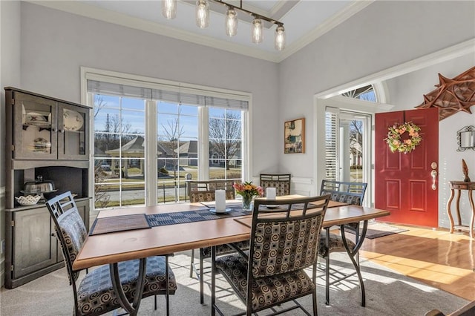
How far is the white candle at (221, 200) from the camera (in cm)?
205.1
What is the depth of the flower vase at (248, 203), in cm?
213.1
